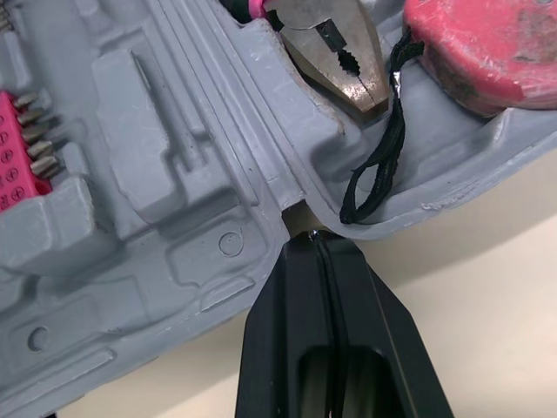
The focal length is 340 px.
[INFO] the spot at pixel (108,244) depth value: 4.4 in.
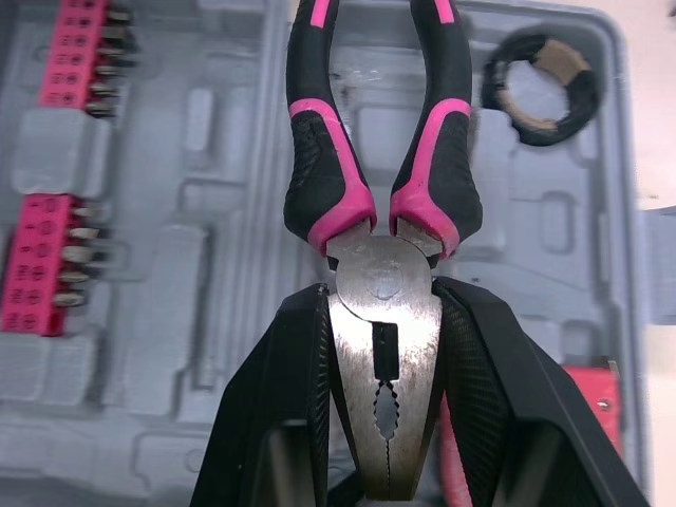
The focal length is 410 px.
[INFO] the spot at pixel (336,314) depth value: 3.3 in.
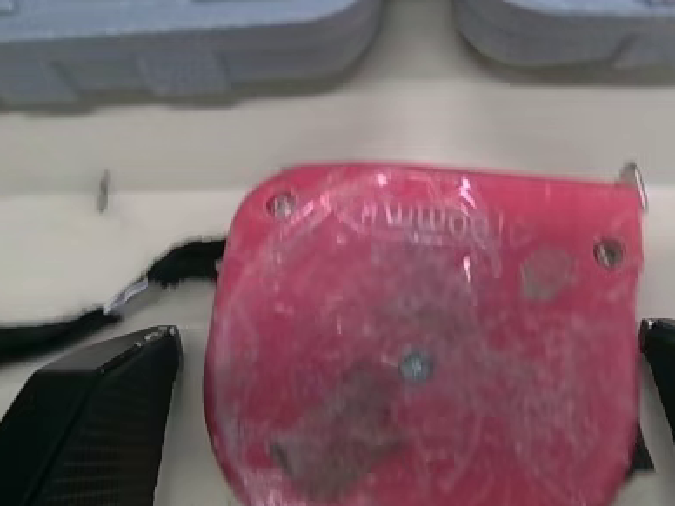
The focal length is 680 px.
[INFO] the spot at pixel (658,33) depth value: 4.0 in.
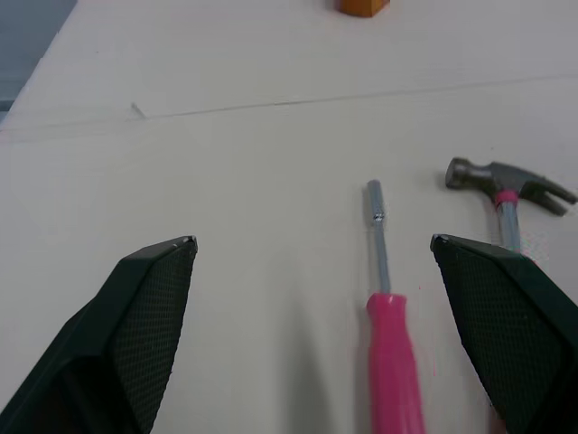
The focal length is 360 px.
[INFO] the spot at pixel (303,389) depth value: 6.6 in.
